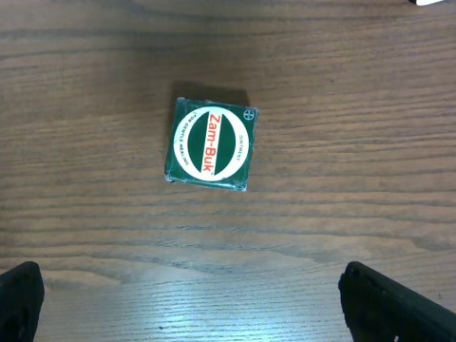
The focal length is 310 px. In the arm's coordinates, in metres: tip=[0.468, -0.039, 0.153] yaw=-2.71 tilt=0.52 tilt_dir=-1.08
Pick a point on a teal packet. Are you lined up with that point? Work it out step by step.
Teal packet: pixel (210, 152)
Where the gripper would land: (194, 223)
Offset right in the image ≈ 0.013 m
Offset up in the image ≈ 0.056 m
Image right, in the arm's axes = (cos(yaw), sin(yaw)) = (cos(-2.71), sin(-2.71)) = (-0.908, -0.418)
Image up, in the arm's axes = (-sin(yaw), cos(yaw)) = (0.418, -0.908)
Move = offset right × image right + offset up × image up = 0.013 × (-0.908, -0.418) + 0.056 × (0.418, -0.908) = (0.012, -0.056) m
Target = tip + move = (0.468, -0.039) + (0.012, -0.056) = (0.480, -0.095) m
Length of the move = √(0.012² + (-0.056)²) = 0.057 m
Lined up (within 0.02 m)? 0.057 ≥ 0.02, so no
